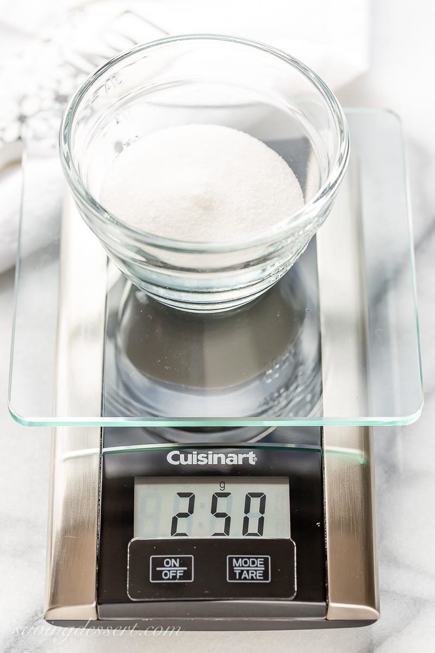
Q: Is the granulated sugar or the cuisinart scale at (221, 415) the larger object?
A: The cuisinart scale.
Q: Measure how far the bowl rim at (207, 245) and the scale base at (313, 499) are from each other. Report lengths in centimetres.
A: 14.0 centimetres.
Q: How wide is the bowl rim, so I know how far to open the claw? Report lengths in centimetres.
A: 11.0 centimetres.
